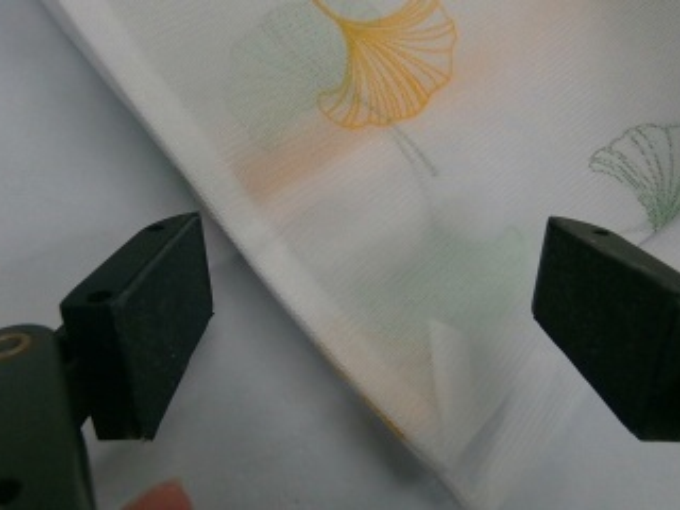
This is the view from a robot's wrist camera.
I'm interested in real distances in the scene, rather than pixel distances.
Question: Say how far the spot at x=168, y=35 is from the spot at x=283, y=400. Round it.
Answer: ~11 centimetres.

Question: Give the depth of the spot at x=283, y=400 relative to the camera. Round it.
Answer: ~11 centimetres.

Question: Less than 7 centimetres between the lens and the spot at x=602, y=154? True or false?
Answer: False.

